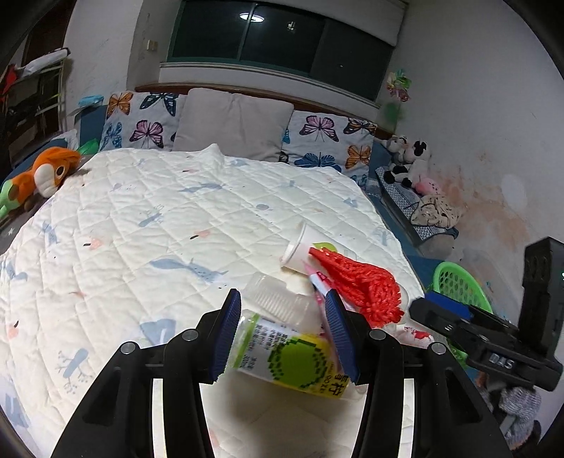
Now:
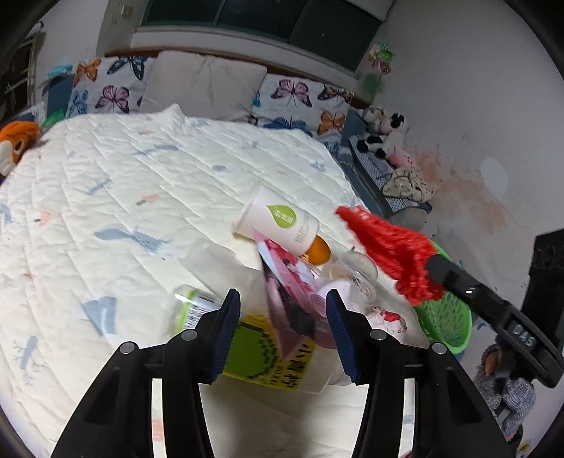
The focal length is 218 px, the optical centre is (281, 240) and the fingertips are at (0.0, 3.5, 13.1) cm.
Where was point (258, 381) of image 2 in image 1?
[309, 390]
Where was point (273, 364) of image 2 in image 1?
[323, 374]
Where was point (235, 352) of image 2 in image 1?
[291, 365]
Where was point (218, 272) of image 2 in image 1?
[276, 300]
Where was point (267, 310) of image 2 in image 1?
[319, 329]
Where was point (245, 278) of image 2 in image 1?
[300, 306]
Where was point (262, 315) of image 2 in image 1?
[315, 333]
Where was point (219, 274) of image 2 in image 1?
[276, 302]
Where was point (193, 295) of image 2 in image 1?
[256, 318]
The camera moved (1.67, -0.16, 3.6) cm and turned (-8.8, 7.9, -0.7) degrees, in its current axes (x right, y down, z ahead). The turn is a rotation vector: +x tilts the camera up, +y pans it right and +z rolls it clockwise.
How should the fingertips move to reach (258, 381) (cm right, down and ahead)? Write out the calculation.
In image 1: (309, 390)
Lens distortion: too large to triangulate
Estimated depth ≈ 13.7 cm
Right of the camera ≈ -1.7 cm
Down from the camera ≈ 10.6 cm
From the fingertips = (right, down, depth) - fingertips = (-1.7, 10.6, 13.7) - (0.0, 3.5, 13.1) = (-1.7, 7.1, 0.6) cm
Between the fingers? no
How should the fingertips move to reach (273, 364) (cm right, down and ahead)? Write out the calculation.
In image 1: (323, 374)
Lens distortion: too large to triangulate
Estimated depth ≈ 14.0 cm
Right of the camera ≈ -0.6 cm
Down from the camera ≈ 9.0 cm
From the fingertips = (right, down, depth) - fingertips = (-0.6, 9.0, 14.0) - (0.0, 3.5, 13.1) = (-0.6, 5.5, 0.9) cm
Between the fingers? no
